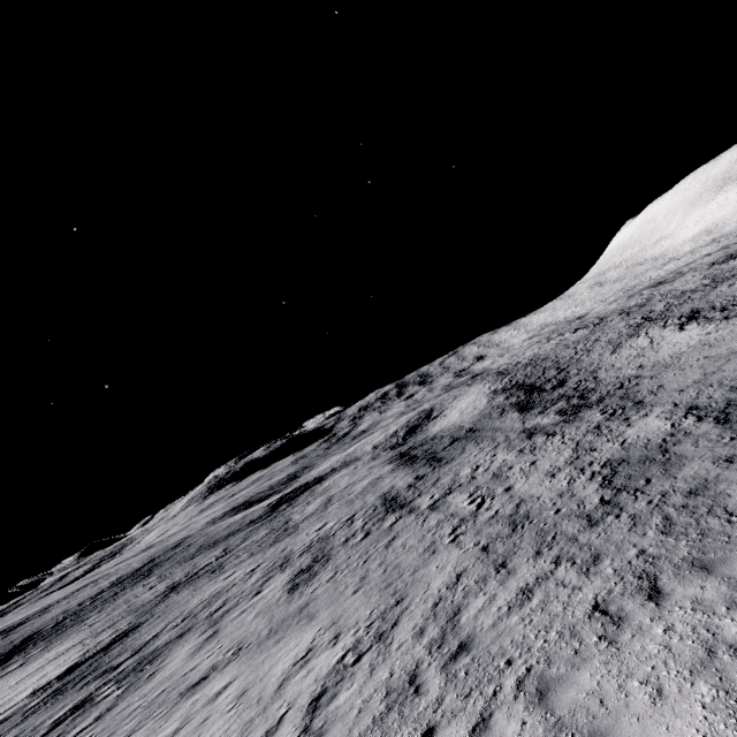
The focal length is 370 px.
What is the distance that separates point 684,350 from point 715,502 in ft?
90.9

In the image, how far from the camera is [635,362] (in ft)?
115

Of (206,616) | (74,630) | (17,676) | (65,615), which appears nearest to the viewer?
(206,616)

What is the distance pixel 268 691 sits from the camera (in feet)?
35.6

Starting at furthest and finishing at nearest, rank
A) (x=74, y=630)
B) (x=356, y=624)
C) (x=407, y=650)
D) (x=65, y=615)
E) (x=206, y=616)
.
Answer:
1. (x=65, y=615)
2. (x=74, y=630)
3. (x=206, y=616)
4. (x=356, y=624)
5. (x=407, y=650)

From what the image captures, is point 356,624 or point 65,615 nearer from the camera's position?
point 356,624

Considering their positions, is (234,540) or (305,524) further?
(234,540)

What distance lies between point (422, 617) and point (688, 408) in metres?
16.4

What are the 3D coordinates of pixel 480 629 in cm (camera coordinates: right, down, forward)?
(267, 620, 876)

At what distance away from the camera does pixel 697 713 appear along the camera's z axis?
15.2 ft

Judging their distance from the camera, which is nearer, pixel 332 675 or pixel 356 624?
pixel 332 675

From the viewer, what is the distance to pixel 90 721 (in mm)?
15562

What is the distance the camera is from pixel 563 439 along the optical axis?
22.1 m

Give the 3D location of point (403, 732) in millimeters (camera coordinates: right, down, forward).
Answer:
(646, 6699, 6773)

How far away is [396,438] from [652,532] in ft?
173

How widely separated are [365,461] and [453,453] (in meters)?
23.5

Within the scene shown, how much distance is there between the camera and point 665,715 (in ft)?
15.7

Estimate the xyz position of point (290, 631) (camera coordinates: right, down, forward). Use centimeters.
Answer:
(-306, 1036, 1451)

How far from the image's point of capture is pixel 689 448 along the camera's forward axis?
1348cm

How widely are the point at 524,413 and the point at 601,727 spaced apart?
33.0 meters

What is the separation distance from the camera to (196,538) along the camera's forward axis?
53.3 m

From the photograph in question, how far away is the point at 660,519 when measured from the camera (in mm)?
9734

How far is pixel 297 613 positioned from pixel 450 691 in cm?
1079
